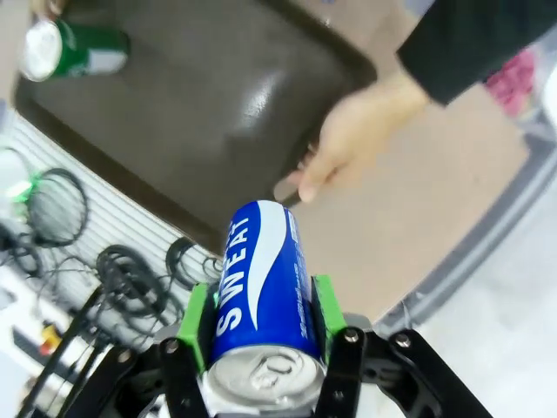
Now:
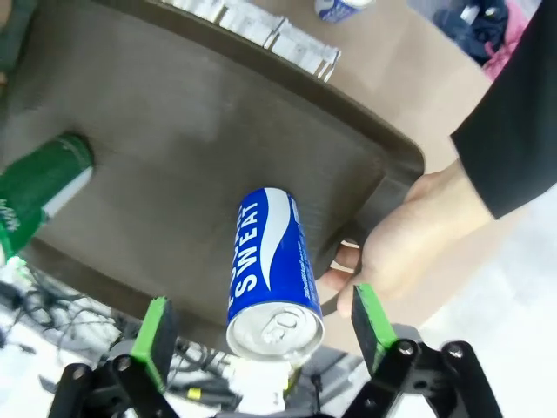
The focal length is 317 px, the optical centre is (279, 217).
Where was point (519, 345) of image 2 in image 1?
[497, 362]
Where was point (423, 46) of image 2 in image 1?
[401, 27]
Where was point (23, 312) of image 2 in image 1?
[12, 256]
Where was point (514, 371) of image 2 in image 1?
[491, 388]
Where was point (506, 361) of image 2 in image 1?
[483, 378]
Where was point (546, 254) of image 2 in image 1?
[530, 277]
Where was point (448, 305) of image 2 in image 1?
[429, 323]
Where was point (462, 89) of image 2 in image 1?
hidden
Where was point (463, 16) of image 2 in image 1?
hidden
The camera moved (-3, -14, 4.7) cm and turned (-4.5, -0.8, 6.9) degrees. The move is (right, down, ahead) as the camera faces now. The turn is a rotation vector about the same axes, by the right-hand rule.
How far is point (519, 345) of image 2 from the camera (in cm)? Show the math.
Match in image 1: (497, 362)
Lens distortion: too large to triangulate
Estimated depth ≈ 109.5 cm
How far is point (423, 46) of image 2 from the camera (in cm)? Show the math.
Match in image 1: (401, 27)
Lens distortion: too large to triangulate
Estimated depth ≈ 36.6 cm
